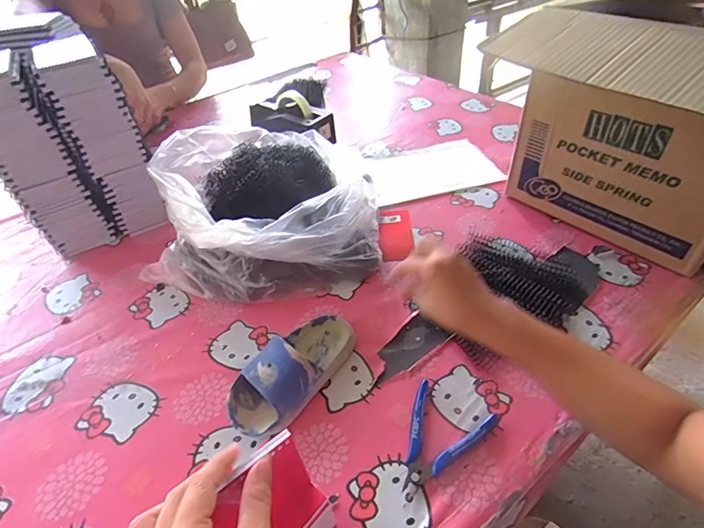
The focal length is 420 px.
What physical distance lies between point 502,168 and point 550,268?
29.4cm

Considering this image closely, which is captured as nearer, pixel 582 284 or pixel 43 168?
pixel 582 284

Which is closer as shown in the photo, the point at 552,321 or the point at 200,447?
the point at 200,447

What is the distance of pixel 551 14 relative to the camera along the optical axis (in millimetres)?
536

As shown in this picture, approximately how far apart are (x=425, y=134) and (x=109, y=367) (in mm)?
762

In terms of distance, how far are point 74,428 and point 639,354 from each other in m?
0.67

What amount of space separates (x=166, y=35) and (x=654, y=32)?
1.25 m

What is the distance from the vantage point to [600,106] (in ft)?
1.80

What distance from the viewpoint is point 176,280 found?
63.3 centimetres

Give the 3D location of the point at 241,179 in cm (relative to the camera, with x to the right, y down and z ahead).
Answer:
(-15.7, -12.0, 59.5)

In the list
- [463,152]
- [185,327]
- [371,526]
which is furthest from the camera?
[463,152]

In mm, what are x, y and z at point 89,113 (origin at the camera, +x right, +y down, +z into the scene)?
(-389, -223, 623)

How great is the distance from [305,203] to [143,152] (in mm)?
330

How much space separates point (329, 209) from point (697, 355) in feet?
5.01

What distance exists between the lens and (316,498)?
1.145 feet

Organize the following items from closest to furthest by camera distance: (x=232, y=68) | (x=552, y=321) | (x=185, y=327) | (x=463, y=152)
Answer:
(x=552, y=321), (x=185, y=327), (x=463, y=152), (x=232, y=68)

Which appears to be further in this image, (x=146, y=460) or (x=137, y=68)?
(x=137, y=68)

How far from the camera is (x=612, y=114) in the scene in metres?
0.54

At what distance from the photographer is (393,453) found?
0.43 m

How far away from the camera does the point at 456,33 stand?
86.34 inches

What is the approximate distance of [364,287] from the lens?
2.018 ft

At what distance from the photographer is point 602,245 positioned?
2.090 ft

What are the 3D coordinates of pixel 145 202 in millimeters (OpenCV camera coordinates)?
(-360, -107, 732)
